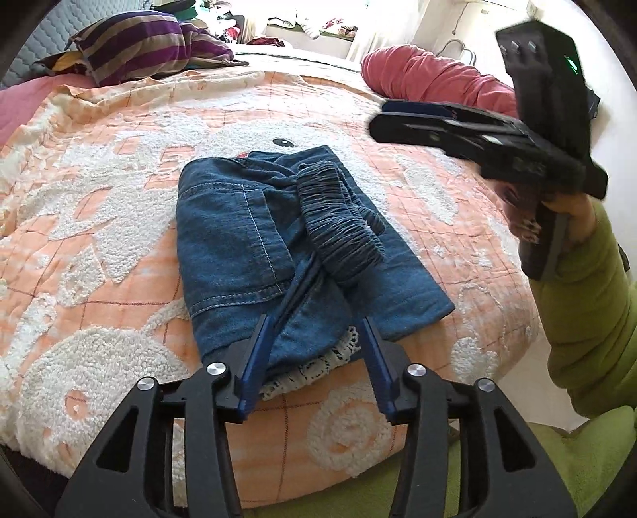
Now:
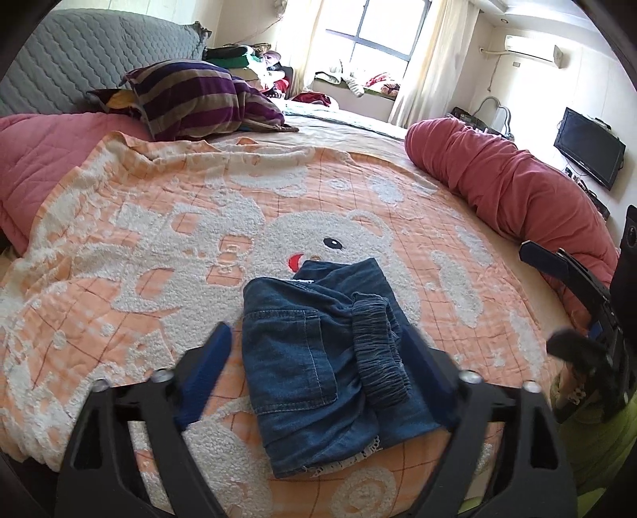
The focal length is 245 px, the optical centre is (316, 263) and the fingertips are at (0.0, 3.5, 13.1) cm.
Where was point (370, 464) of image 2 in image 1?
[352, 378]
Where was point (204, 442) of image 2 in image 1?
[133, 365]
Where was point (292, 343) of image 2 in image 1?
[230, 212]
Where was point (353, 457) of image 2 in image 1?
[323, 360]
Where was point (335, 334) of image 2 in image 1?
[281, 202]
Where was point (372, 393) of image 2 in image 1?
[330, 256]
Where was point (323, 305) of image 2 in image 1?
[266, 179]
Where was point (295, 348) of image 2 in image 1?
[234, 218]
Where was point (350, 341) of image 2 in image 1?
[298, 206]
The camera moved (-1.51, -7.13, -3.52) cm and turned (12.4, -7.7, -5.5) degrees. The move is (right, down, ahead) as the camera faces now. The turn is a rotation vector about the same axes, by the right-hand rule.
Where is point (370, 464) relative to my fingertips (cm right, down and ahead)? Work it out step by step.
Match in image 1: (352, 378)
Lens distortion: too large to triangulate
Estimated depth ≈ 16.1 cm
Right of the camera ≈ 4.9 cm
Down from the camera ≈ 18.1 cm
Offset = (right, down, depth) - fingertips = (4.9, 18.1, 16.1) - (0.0, 3.5, 13.1) = (4.9, 14.6, 3.0) cm
Between the fingers? no
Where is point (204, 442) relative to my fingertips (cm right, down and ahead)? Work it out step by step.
Match in image 1: (133, 365)
Lens distortion: too large to triangulate
Estimated depth ≈ 14.9 cm
Right of the camera ≈ -9.4 cm
Down from the camera ≈ 15.1 cm
Offset = (right, down, depth) - fingertips = (-9.4, 15.1, 14.9) - (0.0, 3.5, 13.1) = (-9.4, 11.6, 1.8) cm
Between the fingers? no
